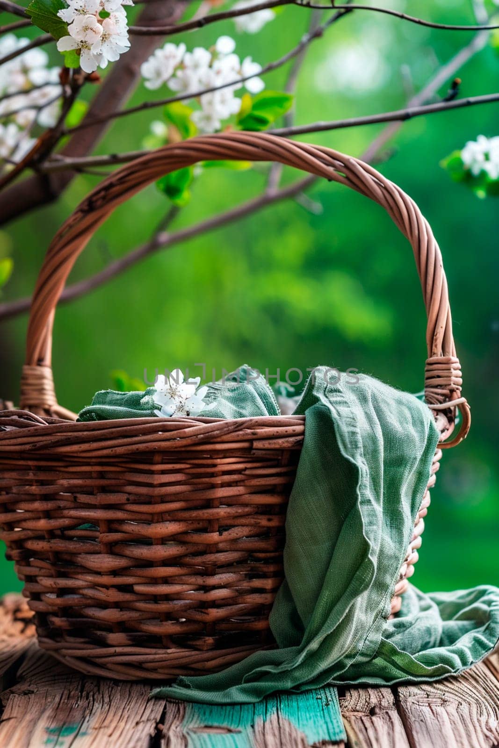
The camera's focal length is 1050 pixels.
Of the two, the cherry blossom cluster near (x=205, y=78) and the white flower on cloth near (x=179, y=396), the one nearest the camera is the white flower on cloth.
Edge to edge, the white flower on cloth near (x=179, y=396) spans 0.047 meters.
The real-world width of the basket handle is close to 0.342 meters.
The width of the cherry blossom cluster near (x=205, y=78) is 0.093 meters.
